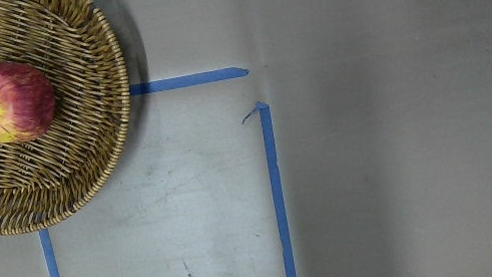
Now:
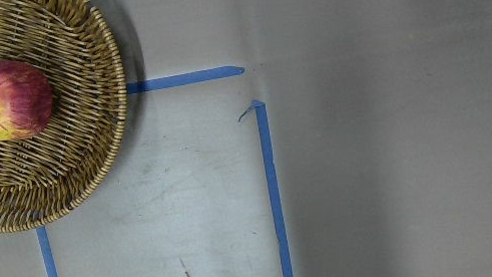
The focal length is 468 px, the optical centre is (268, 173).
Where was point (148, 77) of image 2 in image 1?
[152, 79]
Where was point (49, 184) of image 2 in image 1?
[52, 186]
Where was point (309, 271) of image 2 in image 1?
[312, 274]
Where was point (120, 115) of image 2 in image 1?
[123, 118]
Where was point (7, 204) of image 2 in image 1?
[10, 206]
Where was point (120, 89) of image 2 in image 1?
[123, 91]
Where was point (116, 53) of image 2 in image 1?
[119, 55]
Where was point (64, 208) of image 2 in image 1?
[67, 210]
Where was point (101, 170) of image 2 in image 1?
[104, 172]
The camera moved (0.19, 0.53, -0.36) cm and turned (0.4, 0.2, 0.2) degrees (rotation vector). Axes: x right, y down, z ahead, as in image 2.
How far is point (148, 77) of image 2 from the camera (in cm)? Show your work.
Match in image 1: (152, 79)
Lens distortion: small
Without the rotation = (152, 79) rotated by (-0.4, -0.2, -0.2) degrees = (150, 83)
Parallax in y = 83 − 77 = 6 px, too small to triangulate
Depth ≈ 43.5 cm
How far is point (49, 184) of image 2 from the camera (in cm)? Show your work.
Match in image 1: (52, 186)
Lens distortion: small
Without the rotation = (52, 186) rotated by (-0.4, -0.2, -0.2) degrees = (50, 190)
Parallax in y = 190 − 184 = 6 px, too small to triangulate
Depth ≈ 45.6 cm
